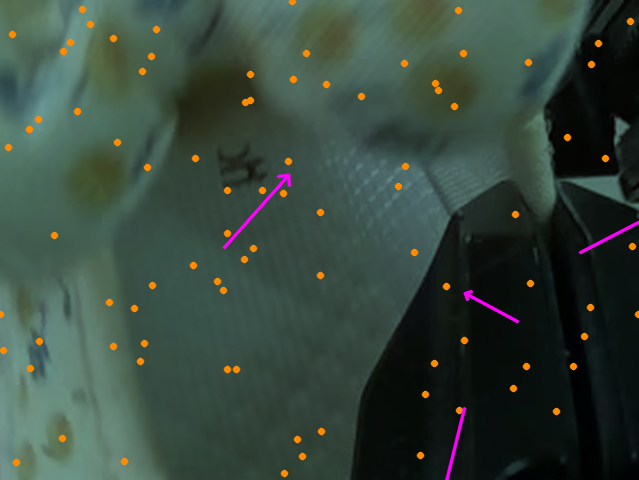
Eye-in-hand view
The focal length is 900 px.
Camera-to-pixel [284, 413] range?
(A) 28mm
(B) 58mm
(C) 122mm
(C) 122mm
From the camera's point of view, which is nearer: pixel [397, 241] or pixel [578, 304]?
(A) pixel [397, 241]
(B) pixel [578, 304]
(B) pixel [578, 304]
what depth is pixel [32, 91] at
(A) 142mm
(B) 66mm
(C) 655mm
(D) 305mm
(B) 66mm
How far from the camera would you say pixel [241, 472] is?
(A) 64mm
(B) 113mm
(B) 113mm
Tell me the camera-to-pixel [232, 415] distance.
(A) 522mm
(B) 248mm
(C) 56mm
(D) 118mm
(D) 118mm
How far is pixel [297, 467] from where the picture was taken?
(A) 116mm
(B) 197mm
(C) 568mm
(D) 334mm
(A) 116mm
